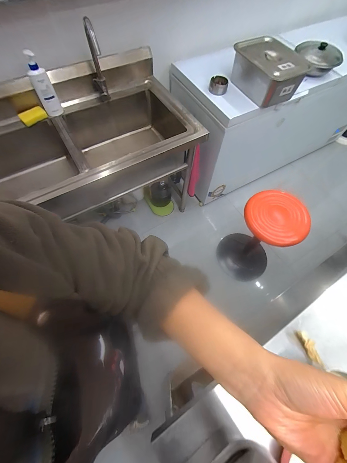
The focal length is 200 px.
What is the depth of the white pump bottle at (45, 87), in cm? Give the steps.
Opposite edges: (24, 49), (58, 116)
True span ≈ 31.4 cm
Apparent span = √((58 - 24)² + (116 - 49)²) = 75 px
Distance = focal length · true span / apparent span = 200 · 31.4 / 75 = 83.7 cm
